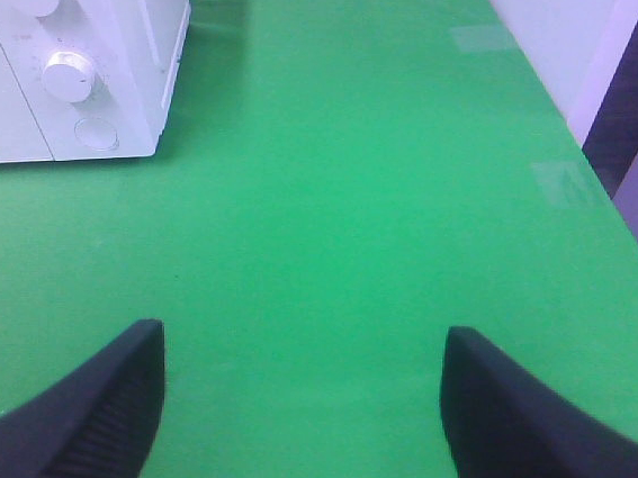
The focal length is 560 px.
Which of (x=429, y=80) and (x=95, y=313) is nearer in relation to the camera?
(x=95, y=313)

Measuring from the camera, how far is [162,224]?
476 mm

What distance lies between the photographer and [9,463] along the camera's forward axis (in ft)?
0.218

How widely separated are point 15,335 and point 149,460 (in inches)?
5.70

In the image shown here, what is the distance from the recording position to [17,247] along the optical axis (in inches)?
18.21

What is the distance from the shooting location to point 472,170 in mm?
512

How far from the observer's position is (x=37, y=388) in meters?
0.382

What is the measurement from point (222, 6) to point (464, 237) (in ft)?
1.543

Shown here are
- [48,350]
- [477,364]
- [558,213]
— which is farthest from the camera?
[558,213]

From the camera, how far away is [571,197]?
1.598 feet

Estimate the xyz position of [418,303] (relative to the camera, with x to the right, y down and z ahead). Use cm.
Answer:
(7.3, 4.7, 42.0)

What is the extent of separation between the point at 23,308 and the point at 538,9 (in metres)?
0.574

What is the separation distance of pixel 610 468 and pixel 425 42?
25.31 inches

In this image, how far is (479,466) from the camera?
10.5 centimetres

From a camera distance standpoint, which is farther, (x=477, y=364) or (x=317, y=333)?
(x=317, y=333)

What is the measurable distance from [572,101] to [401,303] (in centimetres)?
29.8

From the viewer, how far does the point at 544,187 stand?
49.6cm

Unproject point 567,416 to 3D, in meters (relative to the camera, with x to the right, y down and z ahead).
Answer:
(0.037, 0.027, 0.087)

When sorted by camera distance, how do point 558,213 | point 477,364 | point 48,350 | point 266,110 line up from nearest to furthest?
point 477,364, point 48,350, point 558,213, point 266,110

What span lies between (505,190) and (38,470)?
47.7 cm

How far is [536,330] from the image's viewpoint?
1.327 ft

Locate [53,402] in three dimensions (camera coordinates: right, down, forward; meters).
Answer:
(-0.039, 0.024, 0.083)
